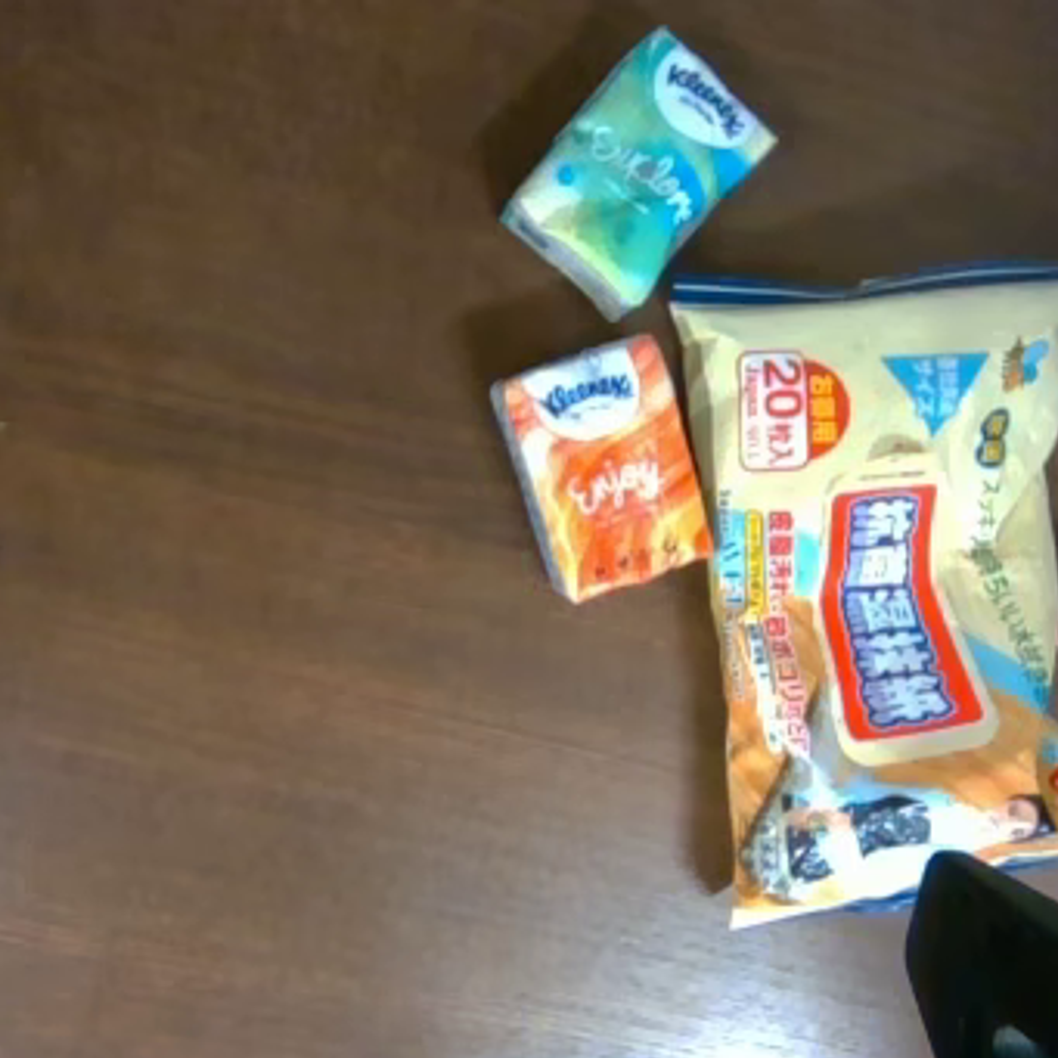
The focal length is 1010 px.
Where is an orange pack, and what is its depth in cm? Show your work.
Location: (591, 420)
Edges: (571, 357), (641, 578)
Size in pixels = √((641 − 571)² + (578 − 357)²) = 232 px
Actual size ≈ 7.4 cm
Depth = focal length × actual size / size in pixels = 1010 × 7.4 / 232 = 32.2 cm
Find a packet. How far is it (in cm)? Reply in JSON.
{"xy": [879, 392], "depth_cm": 31.9}
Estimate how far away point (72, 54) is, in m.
0.316
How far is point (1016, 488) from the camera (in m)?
0.341
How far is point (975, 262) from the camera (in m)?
0.356
